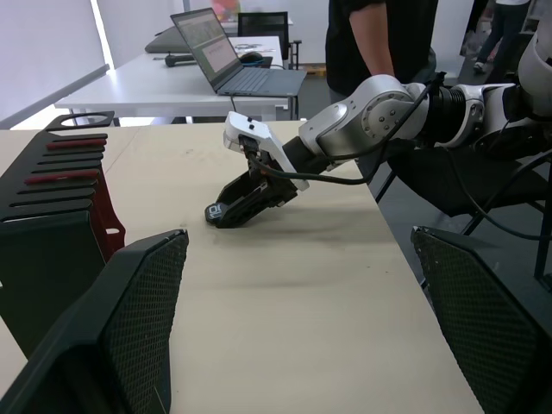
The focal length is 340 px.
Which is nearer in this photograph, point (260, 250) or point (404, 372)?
point (404, 372)

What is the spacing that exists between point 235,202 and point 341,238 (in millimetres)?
123

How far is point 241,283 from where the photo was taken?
321 mm

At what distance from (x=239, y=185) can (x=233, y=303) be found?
0.445 ft

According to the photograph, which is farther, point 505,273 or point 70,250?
point 70,250

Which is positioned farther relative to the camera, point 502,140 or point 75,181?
point 502,140

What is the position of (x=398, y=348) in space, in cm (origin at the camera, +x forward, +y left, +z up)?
(26.1, -10.0, -10.8)

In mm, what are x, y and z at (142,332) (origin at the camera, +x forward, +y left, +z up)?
(71, 27, -26)

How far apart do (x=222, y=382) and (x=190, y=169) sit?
34.5cm

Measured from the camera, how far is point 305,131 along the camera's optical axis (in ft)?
1.19

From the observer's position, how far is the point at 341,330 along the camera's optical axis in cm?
27.5

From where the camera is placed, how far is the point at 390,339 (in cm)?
26.8

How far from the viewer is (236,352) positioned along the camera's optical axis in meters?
0.26

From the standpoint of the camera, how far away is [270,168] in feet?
1.09

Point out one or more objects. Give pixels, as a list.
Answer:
- white desk (129, 90)
- open laptop (228, 60)

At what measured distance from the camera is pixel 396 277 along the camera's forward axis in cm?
32.6

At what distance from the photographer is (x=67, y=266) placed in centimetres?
14.1

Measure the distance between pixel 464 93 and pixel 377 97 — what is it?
102 millimetres
